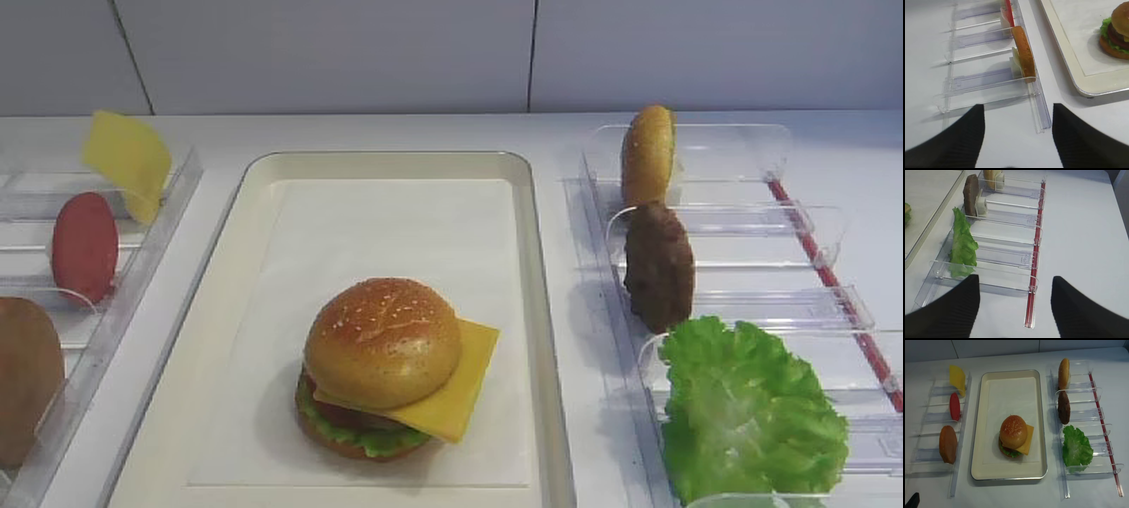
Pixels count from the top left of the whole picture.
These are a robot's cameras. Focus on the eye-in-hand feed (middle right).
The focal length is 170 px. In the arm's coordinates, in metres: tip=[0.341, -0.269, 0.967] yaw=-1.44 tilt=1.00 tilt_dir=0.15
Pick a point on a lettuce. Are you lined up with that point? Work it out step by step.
Lettuce: at (962, 244)
Spot straight below the gripper: (1020, 330)
Offset right in the image ≈ -0.088 m
Offset up in the image ≈ 0.108 m
Image right, in the arm's axes = (cos(yaw), sin(yaw)) = (cos(-1.44), sin(-1.44)) = (0.130, -0.991)
Image up, in the arm's axes = (-sin(yaw), cos(yaw)) = (0.991, 0.130)
Move = offset right × image right + offset up × image up = -0.088 × (0.130, -0.991) + 0.108 × (0.991, 0.130) = (0.096, 0.101) m
New position = tip + move = (0.341, -0.269) + (0.096, 0.101) = (0.437, -0.168) m
Distance to move = √(0.096² + 0.101²) = 0.139 m
Lined up (within 0.02 m)? 0.139 ≥ 0.02, so no
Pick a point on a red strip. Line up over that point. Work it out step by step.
Red strip: at (1033, 285)
Spot straight below the gripper: (1020, 330)
Offset right in the image ≈ 0.024 m
Offset up in the image ≈ 0.073 m
Image right, in the arm's axes = (cos(yaw), sin(yaw)) = (cos(-1.44), sin(-1.44)) = (0.130, -0.991)
Image up, in the arm's axes = (-sin(yaw), cos(yaw)) = (0.991, 0.130)
Move = offset right × image right + offset up × image up = 0.024 × (0.130, -0.991) + 0.073 × (0.991, 0.130) = (0.075, -0.014) m
New position = tip + move = (0.341, -0.269) + (0.075, -0.014) = (0.416, -0.283) m
Distance to move = √(0.075² + (-0.014)²) = 0.076 m
Lined up to begin with (within 0.02 m)? 0.076 ≥ 0.02, so no
